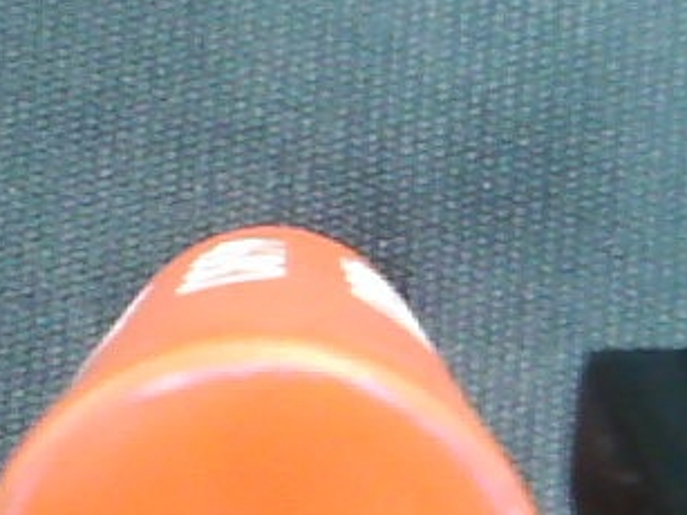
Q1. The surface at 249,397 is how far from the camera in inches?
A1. 3 inches

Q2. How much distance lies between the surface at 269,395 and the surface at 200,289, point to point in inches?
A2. 1 inch

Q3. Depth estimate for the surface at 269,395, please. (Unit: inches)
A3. 3 inches

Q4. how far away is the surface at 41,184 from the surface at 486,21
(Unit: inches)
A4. 3 inches

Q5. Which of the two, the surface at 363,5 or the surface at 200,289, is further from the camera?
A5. The surface at 363,5

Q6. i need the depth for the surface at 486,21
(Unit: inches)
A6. 6 inches

